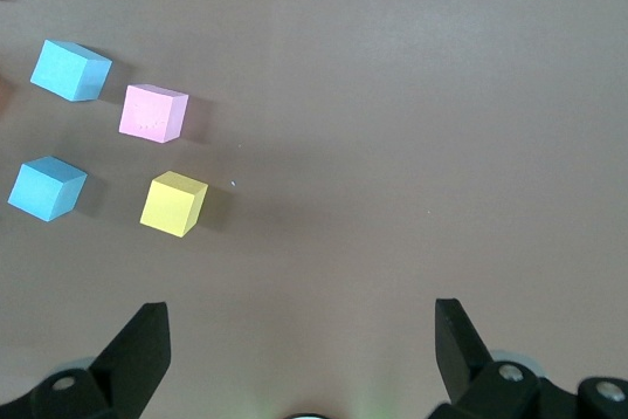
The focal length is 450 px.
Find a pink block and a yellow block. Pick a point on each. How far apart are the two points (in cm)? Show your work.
Pink block: pixel (154, 109), depth ~ 57.7 cm
Yellow block: pixel (174, 199), depth ~ 59.5 cm
Gap in the image plane ~ 11.9 cm
Depth gap = 59.5 - 57.7 = 1.8 cm
Straight-line distance = sqrt(gap in the image plane**2 + depth gap**2) = sqrt(11.9**2 + 1.8**2) = 12.0 cm
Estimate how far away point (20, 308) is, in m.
0.692
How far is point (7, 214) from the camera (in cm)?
66.8
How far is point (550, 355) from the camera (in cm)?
67.0
